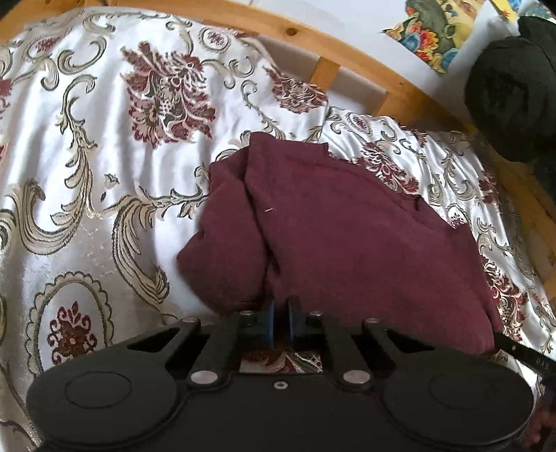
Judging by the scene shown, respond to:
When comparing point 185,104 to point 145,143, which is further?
point 185,104

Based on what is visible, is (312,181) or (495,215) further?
(495,215)

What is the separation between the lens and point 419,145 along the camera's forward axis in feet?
1.670

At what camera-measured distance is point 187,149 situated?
10.35 inches

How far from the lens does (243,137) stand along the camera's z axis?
0.336 meters

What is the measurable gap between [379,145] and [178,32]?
0.425 meters

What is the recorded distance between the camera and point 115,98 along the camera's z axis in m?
0.194

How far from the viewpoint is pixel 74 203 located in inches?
5.68

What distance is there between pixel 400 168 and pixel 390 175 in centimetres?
5.2

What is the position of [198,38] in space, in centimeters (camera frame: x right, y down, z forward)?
(-13.8, -33.7, 32.3)

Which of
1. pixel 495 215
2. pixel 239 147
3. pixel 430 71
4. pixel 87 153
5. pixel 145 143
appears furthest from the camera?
pixel 430 71

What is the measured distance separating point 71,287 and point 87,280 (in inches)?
0.50

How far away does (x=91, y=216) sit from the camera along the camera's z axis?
0.476 ft

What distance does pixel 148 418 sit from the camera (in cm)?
4.0

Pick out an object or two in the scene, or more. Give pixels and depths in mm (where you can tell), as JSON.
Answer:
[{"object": "white satin bedspread", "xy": [87, 167], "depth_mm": 159}, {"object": "maroon garment", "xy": [348, 236]}]

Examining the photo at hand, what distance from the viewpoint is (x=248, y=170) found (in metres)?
0.267

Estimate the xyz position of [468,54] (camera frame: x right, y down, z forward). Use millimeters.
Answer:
(568, -561, 477)

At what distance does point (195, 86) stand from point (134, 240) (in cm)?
26.1
